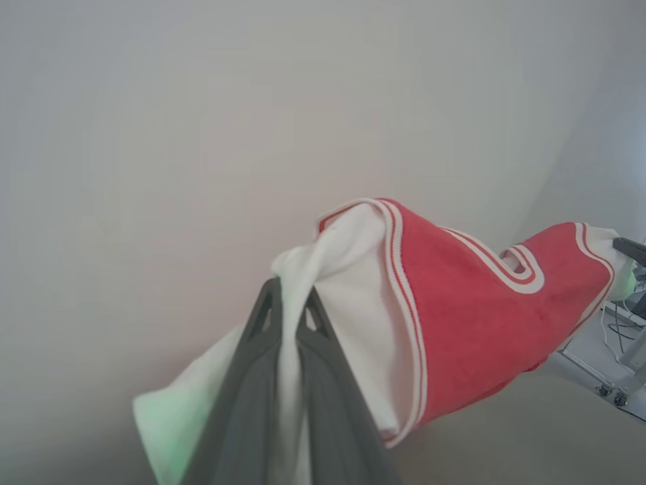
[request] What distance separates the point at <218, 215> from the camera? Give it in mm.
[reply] About 300mm from the camera.
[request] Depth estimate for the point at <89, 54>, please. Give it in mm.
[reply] The point at <89, 54> sits about 204mm away.
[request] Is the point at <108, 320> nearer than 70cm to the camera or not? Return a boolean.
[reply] true
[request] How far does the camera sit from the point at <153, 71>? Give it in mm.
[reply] 227mm from the camera.
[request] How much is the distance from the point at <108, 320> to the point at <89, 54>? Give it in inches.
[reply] Straight line: 8.8in.
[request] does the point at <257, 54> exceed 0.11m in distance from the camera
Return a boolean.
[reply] true
